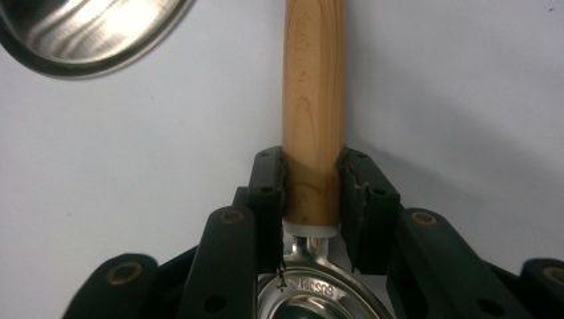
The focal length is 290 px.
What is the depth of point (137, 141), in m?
0.139
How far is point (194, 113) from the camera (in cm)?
13.2
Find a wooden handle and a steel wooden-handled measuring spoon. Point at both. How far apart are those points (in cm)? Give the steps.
Wooden handle: pixel (314, 56), depth ≈ 8.9 cm
Steel wooden-handled measuring spoon: pixel (322, 294), depth ≈ 9.0 cm
Gap across the image ≈ 7.4 cm
Depth gap = 9.0 - 8.9 = 0.1 cm
Distance = √(gap across the image² + depth gap²) = √(7.4² + 0.1²) = 7.4 cm
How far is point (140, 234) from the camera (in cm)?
13.6
